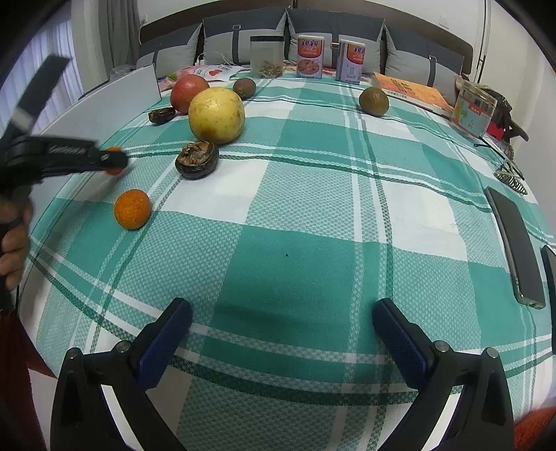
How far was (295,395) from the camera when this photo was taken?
8.1 cm

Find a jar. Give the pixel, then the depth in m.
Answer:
[267, 57], 0.372 m

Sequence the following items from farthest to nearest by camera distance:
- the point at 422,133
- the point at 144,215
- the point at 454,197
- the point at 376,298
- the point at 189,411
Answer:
the point at 422,133, the point at 454,197, the point at 144,215, the point at 376,298, the point at 189,411

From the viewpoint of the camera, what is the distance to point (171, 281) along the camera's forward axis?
116 millimetres

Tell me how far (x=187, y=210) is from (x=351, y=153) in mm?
162

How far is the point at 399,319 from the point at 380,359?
1.08 inches

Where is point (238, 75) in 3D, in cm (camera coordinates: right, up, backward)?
(-11.3, 43.6, -43.9)

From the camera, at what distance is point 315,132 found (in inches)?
8.70

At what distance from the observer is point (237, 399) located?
0.08m

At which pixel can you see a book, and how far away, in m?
(410, 92), 0.353 m

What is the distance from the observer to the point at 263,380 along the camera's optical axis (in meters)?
0.09

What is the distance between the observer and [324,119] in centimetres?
24.5

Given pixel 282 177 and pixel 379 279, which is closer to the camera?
pixel 379 279

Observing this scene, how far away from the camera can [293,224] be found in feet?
0.47

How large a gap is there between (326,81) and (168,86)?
1.366 feet

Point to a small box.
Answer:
(474,109)

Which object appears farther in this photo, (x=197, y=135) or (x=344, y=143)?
(x=344, y=143)

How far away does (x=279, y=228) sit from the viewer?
5.51 inches

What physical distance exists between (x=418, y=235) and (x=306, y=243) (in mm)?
87

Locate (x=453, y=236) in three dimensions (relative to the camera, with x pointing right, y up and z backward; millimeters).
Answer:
(144, 2, -136)
